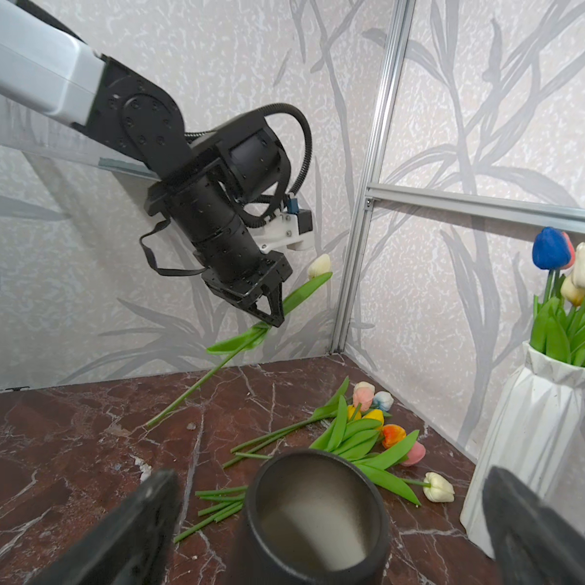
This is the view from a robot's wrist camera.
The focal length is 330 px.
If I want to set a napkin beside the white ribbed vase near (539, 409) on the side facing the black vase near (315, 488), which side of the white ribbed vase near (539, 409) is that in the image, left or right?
Left

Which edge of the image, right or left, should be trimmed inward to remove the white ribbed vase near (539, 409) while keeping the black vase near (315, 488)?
Right

